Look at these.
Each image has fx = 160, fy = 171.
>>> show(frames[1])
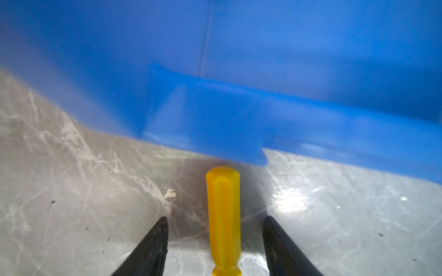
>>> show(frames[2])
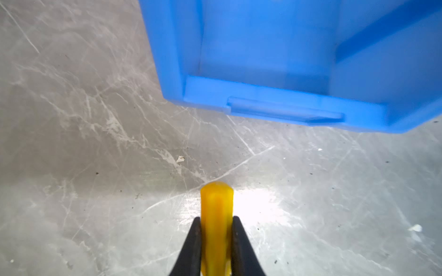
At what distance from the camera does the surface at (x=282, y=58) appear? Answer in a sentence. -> From where the picture was taken, the surface at (x=282, y=58) is about 0.151 meters away.
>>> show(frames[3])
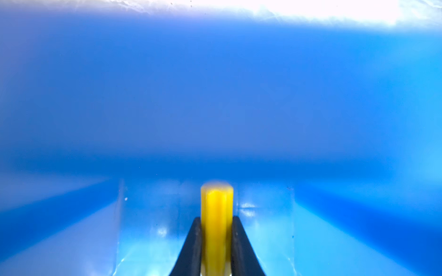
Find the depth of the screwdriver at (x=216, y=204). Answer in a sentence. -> The distance from the camera to the screwdriver at (x=216, y=204) is 0.079 meters.
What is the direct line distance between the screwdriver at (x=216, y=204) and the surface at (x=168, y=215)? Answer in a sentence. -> The real-world distance between the screwdriver at (x=216, y=204) and the surface at (x=168, y=215) is approximately 0.059 meters.
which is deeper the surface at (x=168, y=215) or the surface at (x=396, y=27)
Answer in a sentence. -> Of the surface at (x=168, y=215) and the surface at (x=396, y=27), the more remote from the camera is the surface at (x=396, y=27).
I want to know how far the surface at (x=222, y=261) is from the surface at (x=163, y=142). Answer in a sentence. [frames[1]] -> In the real scene, the surface at (x=222, y=261) and the surface at (x=163, y=142) are separated by 0.073 meters, point to point.
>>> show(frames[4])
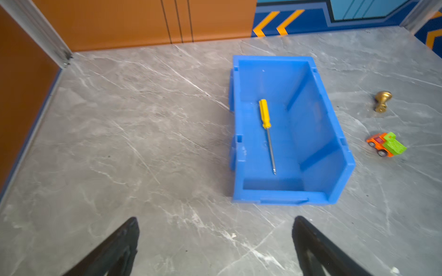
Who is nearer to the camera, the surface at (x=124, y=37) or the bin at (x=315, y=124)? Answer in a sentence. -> Between the surface at (x=124, y=37) and the bin at (x=315, y=124), the one more in the foreground is the bin at (x=315, y=124).
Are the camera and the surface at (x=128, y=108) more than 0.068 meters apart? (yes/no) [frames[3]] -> Yes.
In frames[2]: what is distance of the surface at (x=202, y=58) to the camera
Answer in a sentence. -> In camera coordinates, the surface at (x=202, y=58) has a depth of 0.147 meters.
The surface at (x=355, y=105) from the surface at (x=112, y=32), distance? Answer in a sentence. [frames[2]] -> The estimated distance from the surface at (x=112, y=32) to the surface at (x=355, y=105) is 0.201 meters.
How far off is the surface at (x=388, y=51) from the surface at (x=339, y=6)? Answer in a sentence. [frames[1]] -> The surface at (x=339, y=6) and the surface at (x=388, y=51) are 0.032 meters apart.
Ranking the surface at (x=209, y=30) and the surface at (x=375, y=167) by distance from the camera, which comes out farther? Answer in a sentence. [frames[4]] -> For the surface at (x=209, y=30) versus the surface at (x=375, y=167), the deeper object is the surface at (x=209, y=30).
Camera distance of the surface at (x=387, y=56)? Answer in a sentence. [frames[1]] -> The distance from the camera to the surface at (x=387, y=56) is 0.079 meters.
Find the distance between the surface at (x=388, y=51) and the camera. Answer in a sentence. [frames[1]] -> From the look of it, the surface at (x=388, y=51) is 0.078 meters from the camera.
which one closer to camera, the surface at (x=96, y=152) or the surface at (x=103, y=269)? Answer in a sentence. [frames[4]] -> Of the surface at (x=96, y=152) and the surface at (x=103, y=269), the shallower in depth is the surface at (x=103, y=269).
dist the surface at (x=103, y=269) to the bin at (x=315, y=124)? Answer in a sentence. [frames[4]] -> Going straight from the surface at (x=103, y=269) to the bin at (x=315, y=124) covers 0.310 meters.
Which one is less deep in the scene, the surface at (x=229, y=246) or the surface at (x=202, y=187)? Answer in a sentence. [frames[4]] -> Between the surface at (x=229, y=246) and the surface at (x=202, y=187), the one more in the foreground is the surface at (x=229, y=246).
